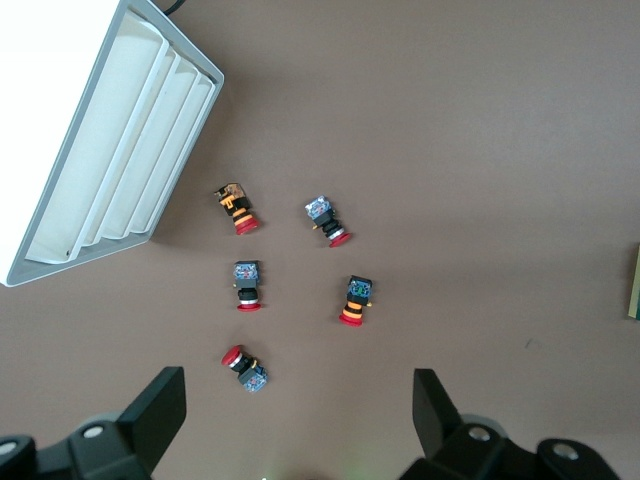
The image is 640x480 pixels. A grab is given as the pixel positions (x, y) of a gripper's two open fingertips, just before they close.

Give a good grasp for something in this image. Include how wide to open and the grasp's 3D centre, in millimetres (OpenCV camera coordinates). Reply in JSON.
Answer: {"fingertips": [[225, 215], [253, 199]], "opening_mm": 52, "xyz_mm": [-131, -57, 608]}

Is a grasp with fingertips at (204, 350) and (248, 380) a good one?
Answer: No

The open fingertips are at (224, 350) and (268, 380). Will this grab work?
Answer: Yes

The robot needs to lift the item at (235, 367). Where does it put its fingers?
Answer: [[236, 375], [259, 355]]

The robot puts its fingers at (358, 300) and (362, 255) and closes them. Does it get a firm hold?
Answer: No

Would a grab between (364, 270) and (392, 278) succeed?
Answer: No

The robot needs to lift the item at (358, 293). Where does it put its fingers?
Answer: [[339, 294], [373, 303]]

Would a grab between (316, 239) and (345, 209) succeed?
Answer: Yes

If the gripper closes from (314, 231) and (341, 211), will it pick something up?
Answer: Yes

